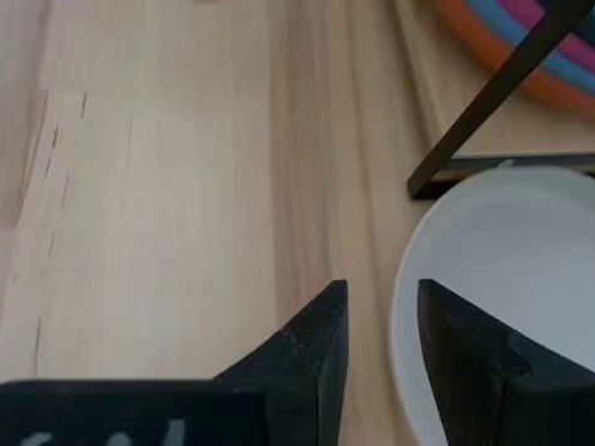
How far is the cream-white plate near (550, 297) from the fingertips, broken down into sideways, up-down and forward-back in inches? right 4.0 in, down 2.3 in, forward 3.9 in
